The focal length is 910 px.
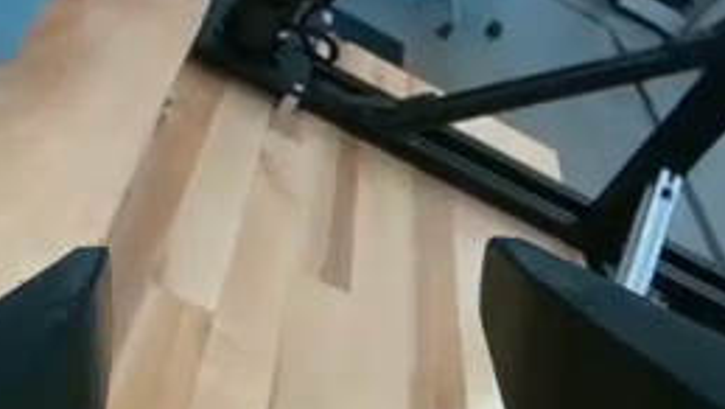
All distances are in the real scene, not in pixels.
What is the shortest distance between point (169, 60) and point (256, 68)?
0.35m

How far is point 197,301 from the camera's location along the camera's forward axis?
56.0cm

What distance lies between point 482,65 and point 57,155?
3863 mm

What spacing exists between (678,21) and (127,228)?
20.756 ft

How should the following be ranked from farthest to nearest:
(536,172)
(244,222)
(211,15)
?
(536,172)
(211,15)
(244,222)

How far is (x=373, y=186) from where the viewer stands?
0.79 meters

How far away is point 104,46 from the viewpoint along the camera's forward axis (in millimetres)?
426

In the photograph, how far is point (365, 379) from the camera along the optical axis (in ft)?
1.95

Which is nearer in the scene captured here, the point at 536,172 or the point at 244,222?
the point at 244,222

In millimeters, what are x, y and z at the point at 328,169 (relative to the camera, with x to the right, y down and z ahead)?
(-31, -30, 767)

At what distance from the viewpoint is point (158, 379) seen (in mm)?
495

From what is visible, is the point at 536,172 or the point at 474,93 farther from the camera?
the point at 536,172

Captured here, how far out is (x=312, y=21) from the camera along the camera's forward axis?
82.0 centimetres

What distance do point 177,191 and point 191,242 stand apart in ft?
0.16

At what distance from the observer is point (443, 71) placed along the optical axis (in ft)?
12.46

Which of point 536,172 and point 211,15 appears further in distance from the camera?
point 536,172

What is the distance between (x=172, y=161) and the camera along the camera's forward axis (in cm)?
65.2

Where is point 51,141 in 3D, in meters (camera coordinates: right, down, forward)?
(-0.124, -0.025, 0.348)

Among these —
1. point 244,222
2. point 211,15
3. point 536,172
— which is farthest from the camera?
point 536,172

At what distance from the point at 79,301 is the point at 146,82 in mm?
349

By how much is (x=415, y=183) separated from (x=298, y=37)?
16.9 centimetres

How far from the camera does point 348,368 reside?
23.41 inches

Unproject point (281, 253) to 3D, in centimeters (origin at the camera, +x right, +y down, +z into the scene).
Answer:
(-5.9, 3.4, 64.3)
